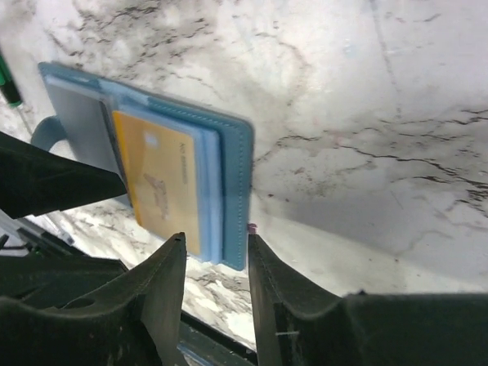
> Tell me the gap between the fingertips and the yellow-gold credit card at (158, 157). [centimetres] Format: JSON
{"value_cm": 5.8}
